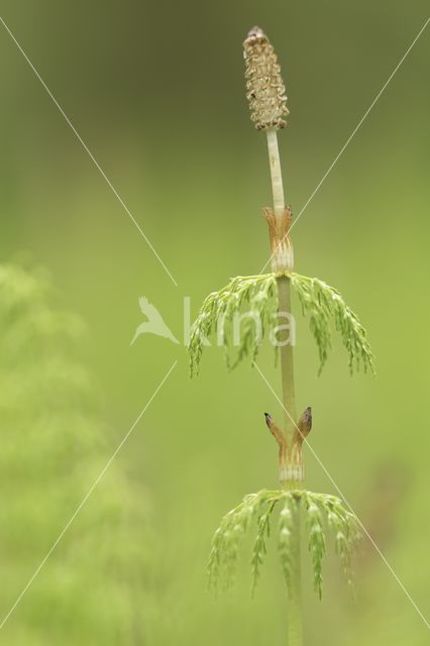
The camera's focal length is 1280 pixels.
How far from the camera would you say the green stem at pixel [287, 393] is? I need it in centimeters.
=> Somewhere near 27.8 cm.
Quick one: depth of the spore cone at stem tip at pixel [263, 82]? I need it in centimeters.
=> Maybe 27.6 cm.
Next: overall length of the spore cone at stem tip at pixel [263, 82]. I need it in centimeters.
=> It measures roughly 2.2 cm.
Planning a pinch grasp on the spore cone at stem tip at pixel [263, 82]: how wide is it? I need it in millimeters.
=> Around 8 mm, I'd say.
